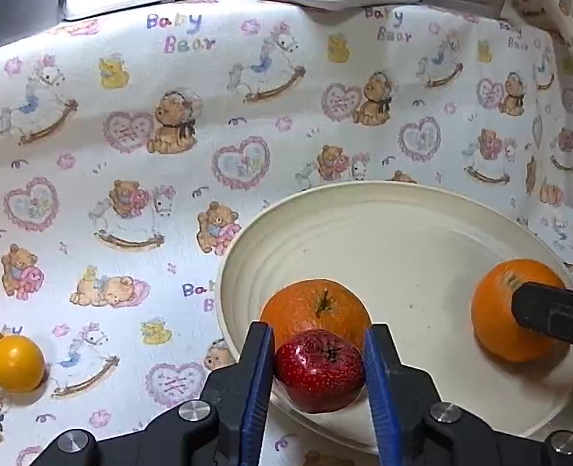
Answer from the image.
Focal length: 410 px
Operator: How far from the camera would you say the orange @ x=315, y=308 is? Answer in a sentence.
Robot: The distance from the camera to the orange @ x=315, y=308 comes out to 0.158 m.
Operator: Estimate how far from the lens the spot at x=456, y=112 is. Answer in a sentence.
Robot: The estimated depth of the spot at x=456, y=112 from the camera is 0.279 m.
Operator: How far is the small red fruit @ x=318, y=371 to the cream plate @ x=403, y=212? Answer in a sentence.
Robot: Measured point to point, the small red fruit @ x=318, y=371 and the cream plate @ x=403, y=212 are 0.179 m apart.
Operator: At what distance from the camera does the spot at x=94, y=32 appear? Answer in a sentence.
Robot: Along the camera's viewing axis, the spot at x=94, y=32 is 0.176 m out.
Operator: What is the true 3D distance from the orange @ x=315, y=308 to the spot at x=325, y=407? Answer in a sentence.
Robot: In the real scene, the orange @ x=315, y=308 and the spot at x=325, y=407 are separated by 0.052 m, point to point.
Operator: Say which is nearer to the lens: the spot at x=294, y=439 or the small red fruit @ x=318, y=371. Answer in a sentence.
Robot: Of the spot at x=294, y=439 and the small red fruit @ x=318, y=371, the camera is closer to the small red fruit @ x=318, y=371.
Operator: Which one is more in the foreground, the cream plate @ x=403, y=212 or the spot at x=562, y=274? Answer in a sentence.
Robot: Looking at the cream plate @ x=403, y=212 and the spot at x=562, y=274, what sits nearer the lens is the spot at x=562, y=274.
